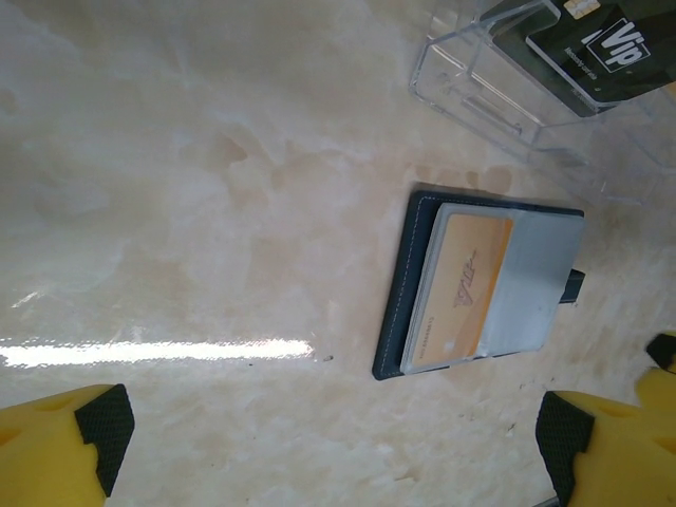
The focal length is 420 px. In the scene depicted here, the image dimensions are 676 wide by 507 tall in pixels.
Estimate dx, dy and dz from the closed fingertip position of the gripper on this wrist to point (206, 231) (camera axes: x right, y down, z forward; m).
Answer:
(-0.047, -0.044, 0.061)

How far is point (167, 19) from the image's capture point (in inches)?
5.03

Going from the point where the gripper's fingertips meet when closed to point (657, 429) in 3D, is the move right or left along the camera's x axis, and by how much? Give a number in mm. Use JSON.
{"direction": "right", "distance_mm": 56}

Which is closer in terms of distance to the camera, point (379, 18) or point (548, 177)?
point (379, 18)

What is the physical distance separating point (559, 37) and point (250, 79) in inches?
4.77

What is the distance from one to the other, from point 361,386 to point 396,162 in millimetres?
118

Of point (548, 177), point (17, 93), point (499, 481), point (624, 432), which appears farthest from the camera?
point (499, 481)

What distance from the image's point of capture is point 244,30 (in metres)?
0.14

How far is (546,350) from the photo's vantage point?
1.069 feet

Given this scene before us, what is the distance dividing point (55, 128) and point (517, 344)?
0.898 feet

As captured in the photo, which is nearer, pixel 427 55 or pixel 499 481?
pixel 427 55

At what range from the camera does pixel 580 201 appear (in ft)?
0.94

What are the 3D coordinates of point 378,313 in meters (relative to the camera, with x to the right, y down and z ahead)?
(0.025, 0.029, 0.214)

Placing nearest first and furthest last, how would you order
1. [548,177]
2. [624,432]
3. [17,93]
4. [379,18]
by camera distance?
[624,432]
[17,93]
[379,18]
[548,177]

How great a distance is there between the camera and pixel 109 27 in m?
0.12

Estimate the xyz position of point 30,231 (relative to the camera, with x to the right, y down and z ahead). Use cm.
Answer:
(-9.2, -0.8, 12.5)

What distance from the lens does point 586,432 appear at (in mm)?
77

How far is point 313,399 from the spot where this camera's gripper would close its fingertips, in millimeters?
120

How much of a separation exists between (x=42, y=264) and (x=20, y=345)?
0.03m

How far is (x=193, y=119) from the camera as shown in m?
0.14

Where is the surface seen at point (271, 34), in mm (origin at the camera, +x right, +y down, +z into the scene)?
(-21, -79, 145)

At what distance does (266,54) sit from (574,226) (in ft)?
0.75

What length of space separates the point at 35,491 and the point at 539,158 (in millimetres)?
268

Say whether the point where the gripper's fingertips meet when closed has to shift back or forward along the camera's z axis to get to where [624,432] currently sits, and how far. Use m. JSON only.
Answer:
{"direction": "back", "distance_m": 0.024}

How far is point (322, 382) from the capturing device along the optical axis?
0.683 feet

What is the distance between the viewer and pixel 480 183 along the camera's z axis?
22.6 centimetres
